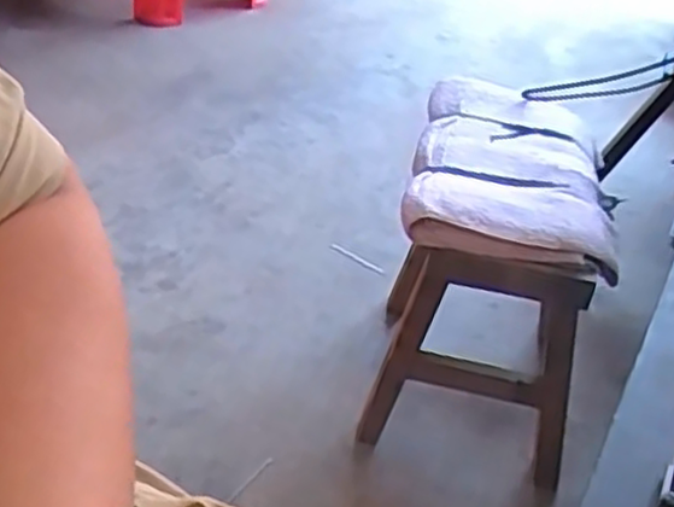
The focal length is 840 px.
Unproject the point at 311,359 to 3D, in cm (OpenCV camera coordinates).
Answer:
(-3.6, 14.9, 119.2)

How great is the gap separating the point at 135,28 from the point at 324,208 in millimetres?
907

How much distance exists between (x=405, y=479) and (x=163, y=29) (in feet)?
4.438

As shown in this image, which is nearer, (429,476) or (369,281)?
(429,476)

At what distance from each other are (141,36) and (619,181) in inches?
49.11

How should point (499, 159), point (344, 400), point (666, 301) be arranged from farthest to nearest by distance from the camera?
point (344, 400), point (499, 159), point (666, 301)

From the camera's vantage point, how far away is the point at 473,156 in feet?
3.285

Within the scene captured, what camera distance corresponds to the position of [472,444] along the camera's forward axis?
1066 millimetres

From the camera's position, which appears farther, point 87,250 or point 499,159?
point 499,159

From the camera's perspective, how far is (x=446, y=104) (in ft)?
3.636

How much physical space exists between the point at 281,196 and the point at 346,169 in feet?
0.418

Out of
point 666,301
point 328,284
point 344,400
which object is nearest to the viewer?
point 666,301

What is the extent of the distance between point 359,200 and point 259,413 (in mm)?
474

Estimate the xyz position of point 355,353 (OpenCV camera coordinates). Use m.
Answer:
(0.025, 0.141, 1.193)

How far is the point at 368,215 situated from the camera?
1458mm

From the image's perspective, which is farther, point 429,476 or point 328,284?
point 328,284

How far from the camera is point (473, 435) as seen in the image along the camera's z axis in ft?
3.482

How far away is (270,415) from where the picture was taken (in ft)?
3.774

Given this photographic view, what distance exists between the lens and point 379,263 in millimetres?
1362

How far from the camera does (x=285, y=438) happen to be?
1.139m

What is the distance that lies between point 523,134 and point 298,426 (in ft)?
1.585

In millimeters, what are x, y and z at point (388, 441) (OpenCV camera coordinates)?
(66, 241, 1084)

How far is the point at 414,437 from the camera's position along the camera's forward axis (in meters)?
1.079
